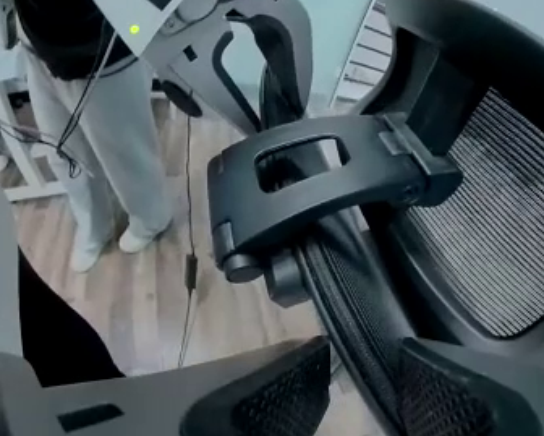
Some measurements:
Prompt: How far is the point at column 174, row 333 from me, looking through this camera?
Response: 0.873 meters

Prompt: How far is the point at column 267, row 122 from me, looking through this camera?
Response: 0.196 meters

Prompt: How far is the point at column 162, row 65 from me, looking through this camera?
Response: 0.158 meters

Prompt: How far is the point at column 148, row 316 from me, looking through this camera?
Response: 0.893 meters

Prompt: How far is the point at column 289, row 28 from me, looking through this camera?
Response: 0.158 meters

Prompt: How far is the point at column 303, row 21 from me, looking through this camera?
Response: 0.157 meters

